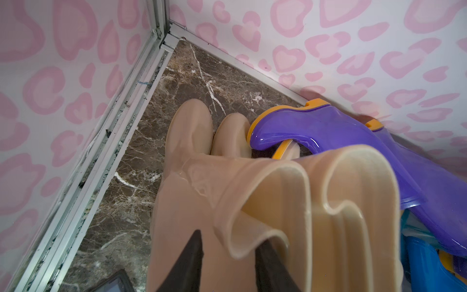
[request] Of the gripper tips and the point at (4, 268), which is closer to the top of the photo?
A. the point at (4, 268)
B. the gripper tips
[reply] B
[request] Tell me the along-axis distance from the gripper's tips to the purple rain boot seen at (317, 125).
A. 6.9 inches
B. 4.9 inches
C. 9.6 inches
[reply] C
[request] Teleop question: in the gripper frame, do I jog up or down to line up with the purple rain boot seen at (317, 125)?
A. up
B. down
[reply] B
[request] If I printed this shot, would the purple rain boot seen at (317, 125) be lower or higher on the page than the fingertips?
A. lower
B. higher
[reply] B
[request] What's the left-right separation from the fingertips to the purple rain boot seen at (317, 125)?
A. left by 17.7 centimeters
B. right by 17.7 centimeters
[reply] B
